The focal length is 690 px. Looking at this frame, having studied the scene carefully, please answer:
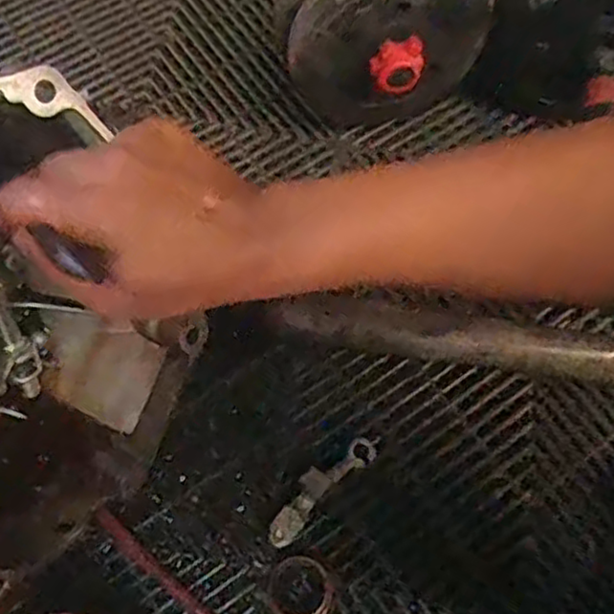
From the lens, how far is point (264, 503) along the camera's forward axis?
0.559 metres

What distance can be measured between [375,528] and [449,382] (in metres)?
0.134

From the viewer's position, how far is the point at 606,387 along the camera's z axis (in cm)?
59.5

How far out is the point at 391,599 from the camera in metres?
0.532

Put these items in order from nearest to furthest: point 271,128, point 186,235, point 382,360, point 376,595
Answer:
point 186,235, point 376,595, point 382,360, point 271,128

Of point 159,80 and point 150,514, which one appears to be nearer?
point 150,514

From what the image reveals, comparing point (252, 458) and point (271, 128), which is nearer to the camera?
point (252, 458)

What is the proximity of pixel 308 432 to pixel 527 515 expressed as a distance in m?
0.182

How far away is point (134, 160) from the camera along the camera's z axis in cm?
29.5

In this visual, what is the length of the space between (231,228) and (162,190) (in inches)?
1.35

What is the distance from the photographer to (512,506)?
1.818ft

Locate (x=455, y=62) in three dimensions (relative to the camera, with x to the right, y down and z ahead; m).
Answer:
(0.134, -0.222, 0.631)

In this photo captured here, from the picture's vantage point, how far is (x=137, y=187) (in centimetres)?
29.3

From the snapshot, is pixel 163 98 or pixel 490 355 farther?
pixel 163 98

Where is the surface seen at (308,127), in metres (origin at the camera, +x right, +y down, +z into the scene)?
(0.001, -0.179, 0.687)

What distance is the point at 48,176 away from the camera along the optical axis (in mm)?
300

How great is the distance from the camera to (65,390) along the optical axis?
20.76 inches

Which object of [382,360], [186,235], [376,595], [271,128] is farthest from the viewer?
[271,128]

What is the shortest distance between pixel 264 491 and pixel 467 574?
16.7cm

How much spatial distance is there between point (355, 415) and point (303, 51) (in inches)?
12.16

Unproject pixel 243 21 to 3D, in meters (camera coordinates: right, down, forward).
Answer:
(-0.068, -0.303, 0.727)

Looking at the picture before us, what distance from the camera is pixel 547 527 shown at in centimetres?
54.8

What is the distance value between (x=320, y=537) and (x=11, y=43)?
574 millimetres
